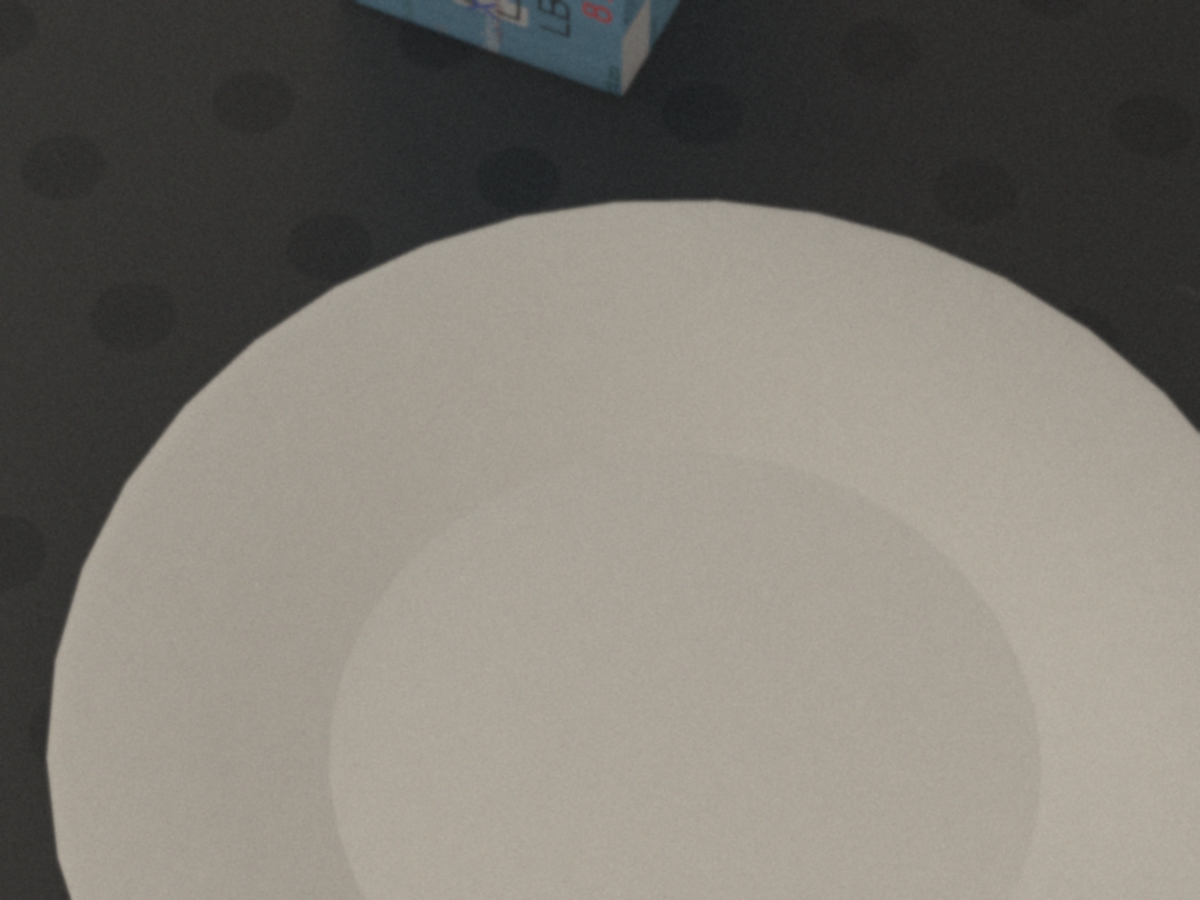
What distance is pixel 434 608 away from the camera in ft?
1.887

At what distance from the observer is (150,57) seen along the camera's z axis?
65.4 cm

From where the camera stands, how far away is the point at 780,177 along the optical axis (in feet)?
2.090

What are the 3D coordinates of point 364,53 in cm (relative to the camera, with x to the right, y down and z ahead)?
(-4.9, -8.2, 65.5)

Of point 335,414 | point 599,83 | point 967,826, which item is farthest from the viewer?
point 599,83

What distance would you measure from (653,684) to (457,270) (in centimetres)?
9.1

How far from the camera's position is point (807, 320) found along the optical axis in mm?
600

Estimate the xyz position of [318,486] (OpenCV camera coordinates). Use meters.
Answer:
(-0.052, 0.007, 0.581)

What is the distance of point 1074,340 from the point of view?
0.589 meters

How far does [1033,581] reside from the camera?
1.887ft

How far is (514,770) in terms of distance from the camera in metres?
0.556

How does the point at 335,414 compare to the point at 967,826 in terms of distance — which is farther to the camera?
the point at 335,414

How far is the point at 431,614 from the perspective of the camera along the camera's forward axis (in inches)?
22.61

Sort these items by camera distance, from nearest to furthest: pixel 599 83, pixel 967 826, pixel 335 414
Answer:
pixel 967 826
pixel 335 414
pixel 599 83

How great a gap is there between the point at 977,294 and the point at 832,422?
37 mm

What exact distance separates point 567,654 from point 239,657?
5.9 cm

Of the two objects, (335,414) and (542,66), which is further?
(542,66)

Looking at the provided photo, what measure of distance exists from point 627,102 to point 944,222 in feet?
0.231

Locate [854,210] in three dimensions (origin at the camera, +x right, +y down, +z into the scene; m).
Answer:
(0.051, -0.048, 0.632)

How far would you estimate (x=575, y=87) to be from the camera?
25.59 inches

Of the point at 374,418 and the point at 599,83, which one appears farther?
the point at 599,83

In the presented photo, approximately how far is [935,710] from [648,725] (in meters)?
0.051

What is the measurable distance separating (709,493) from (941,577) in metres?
0.046
